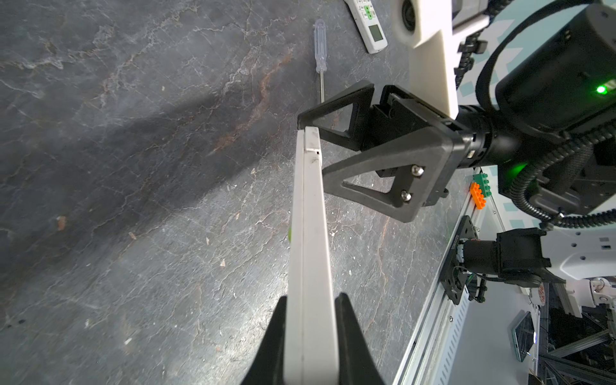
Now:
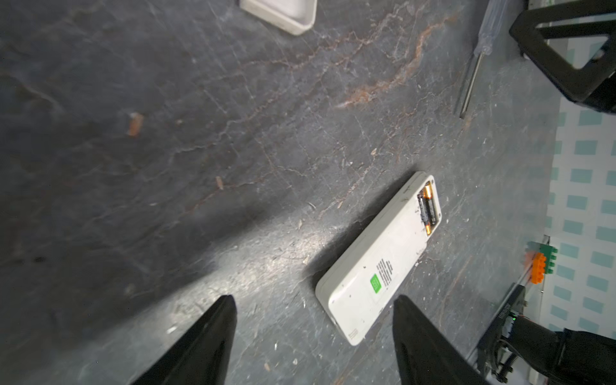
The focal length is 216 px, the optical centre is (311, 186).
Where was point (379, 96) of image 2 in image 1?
[241, 134]
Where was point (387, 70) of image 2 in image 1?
[241, 116]
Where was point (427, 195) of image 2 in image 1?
hidden
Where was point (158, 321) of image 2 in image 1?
[116, 338]
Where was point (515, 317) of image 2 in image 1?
[463, 243]
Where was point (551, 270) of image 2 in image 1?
[489, 193]
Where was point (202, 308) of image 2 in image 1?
[147, 320]
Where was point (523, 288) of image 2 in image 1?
[467, 217]
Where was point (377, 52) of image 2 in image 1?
[227, 109]
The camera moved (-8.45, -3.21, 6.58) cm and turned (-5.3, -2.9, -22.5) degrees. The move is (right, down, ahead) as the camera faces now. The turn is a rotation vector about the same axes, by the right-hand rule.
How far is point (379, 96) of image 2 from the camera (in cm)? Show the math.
Match in image 1: (241, 134)
Lens distortion: small
Corrected for the turn = (241, 134) rotated by (5.3, 2.9, 22.5) degrees = (280, 92)
Shift in x = 280 − 379 = -99 px
Pixels from centre = 280 − 311 = -31 px
Depth = (focal length × move right − pixels from centre × move ahead) ÷ shift = (216 × (-8.45) − (-31) × 6.58) ÷ (-99) = (-1825.2 − (-203.98)) ÷ (-99) = -1621.22 ÷ (-99) = 16.4 cm
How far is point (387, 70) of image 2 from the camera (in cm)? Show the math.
Match in image 1: (241, 116)
Lens distortion: small, but non-square pixels can throw off triangulation
Depth ≈ 16.1 cm
